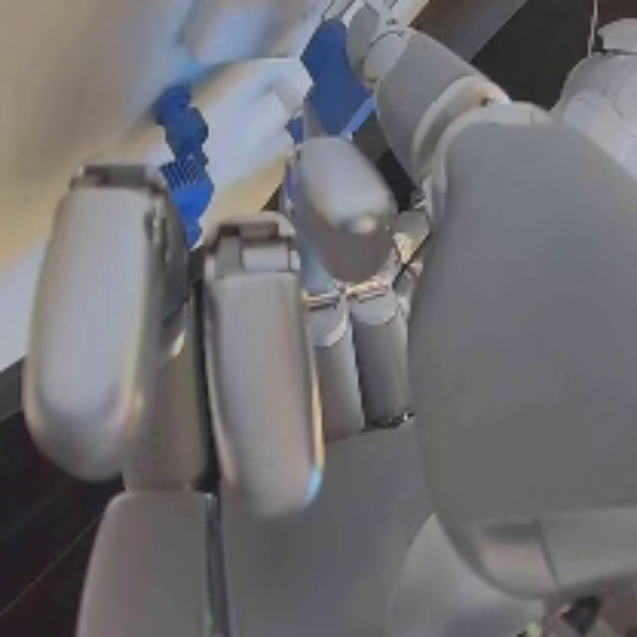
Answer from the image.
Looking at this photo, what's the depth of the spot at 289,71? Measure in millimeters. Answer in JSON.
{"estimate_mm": 168}
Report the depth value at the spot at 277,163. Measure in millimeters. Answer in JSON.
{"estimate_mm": 271}
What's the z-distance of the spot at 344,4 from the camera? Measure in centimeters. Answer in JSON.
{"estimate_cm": 13.3}
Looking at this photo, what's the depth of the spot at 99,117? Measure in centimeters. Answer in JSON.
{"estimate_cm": 10.5}
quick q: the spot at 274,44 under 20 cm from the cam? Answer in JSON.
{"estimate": true}
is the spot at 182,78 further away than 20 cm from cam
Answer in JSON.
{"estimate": false}
